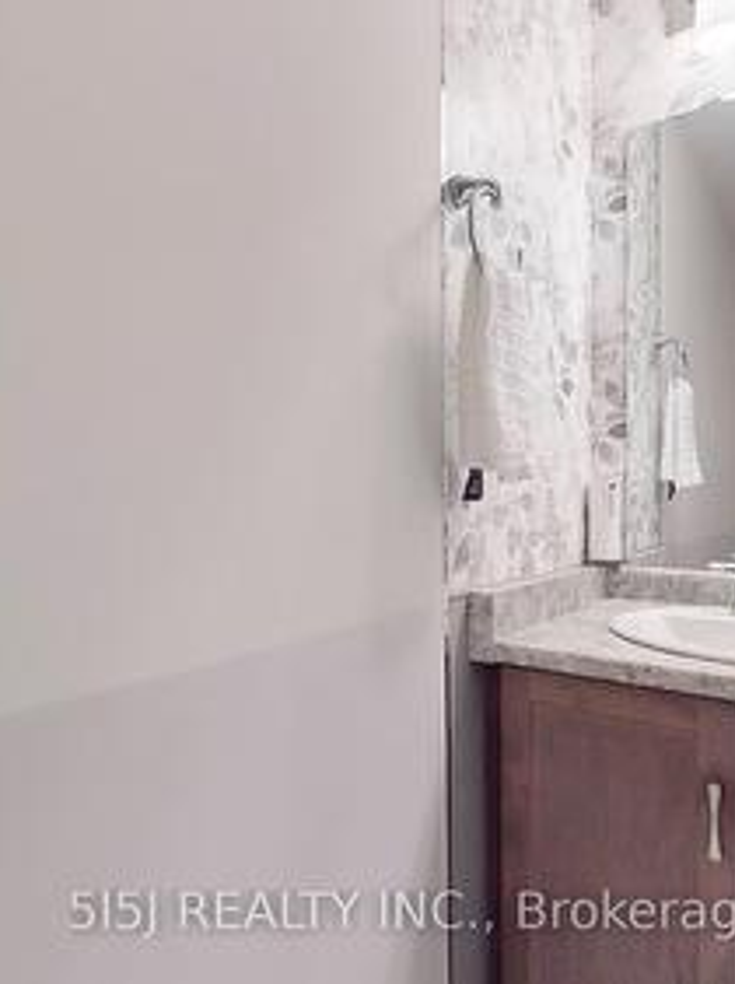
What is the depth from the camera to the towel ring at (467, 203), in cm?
134.7
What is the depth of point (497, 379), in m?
1.298
